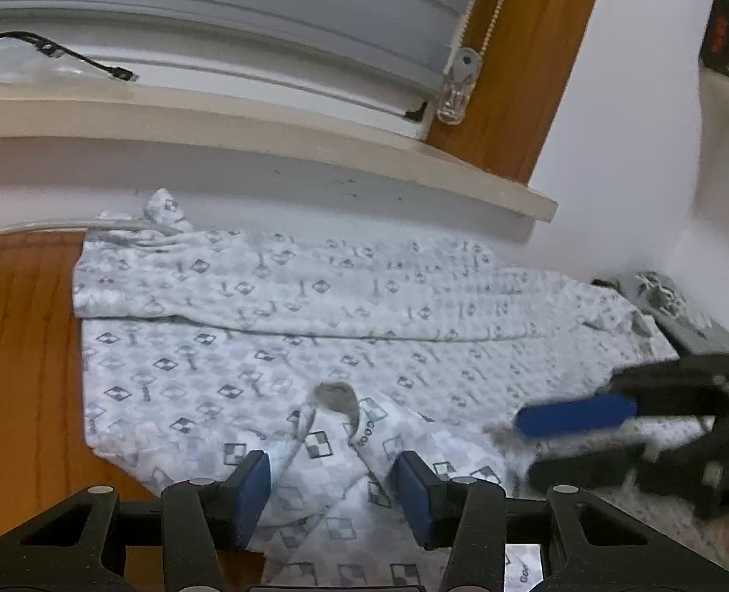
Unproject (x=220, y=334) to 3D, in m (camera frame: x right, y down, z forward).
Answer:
(-0.082, 0.021, 0.256)

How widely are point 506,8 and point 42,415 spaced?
0.545 meters

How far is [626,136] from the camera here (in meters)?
0.575

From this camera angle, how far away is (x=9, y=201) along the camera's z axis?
0.273 metres

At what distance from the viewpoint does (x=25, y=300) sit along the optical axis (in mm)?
223

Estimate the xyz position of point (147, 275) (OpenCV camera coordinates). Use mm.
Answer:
(-140, -16, 280)

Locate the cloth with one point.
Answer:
(333, 422)

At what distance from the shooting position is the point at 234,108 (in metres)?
0.329

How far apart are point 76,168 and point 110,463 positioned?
245 mm

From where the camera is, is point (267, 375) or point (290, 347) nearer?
point (267, 375)

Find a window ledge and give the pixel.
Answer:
(201,126)

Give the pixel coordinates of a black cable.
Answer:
(22, 35)

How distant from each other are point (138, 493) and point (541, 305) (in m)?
0.419

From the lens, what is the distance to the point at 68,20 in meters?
0.283

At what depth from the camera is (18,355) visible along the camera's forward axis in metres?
0.186

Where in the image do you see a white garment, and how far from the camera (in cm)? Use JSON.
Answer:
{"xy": [299, 336], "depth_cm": 28.6}

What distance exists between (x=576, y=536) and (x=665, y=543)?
1.8cm

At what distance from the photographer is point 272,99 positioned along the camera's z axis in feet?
1.406

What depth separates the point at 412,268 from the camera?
1.425 ft

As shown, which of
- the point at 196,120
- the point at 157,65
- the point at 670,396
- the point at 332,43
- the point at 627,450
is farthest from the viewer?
the point at 332,43

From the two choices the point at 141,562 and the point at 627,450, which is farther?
the point at 627,450
